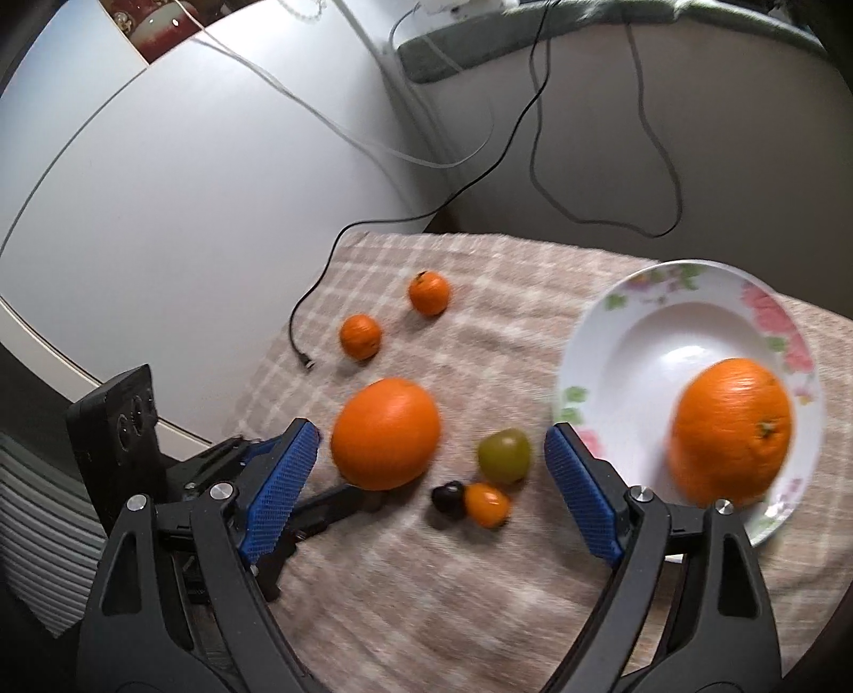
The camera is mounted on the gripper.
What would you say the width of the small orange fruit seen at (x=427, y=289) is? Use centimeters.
Close to 4 centimeters.
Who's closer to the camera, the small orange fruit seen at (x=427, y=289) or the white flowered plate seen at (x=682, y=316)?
The white flowered plate is closest.
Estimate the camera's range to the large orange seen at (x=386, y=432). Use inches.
Close to 7 inches.
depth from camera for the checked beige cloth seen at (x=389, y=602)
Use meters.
0.16 meters.
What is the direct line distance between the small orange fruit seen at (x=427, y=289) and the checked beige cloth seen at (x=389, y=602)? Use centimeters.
24 centimeters
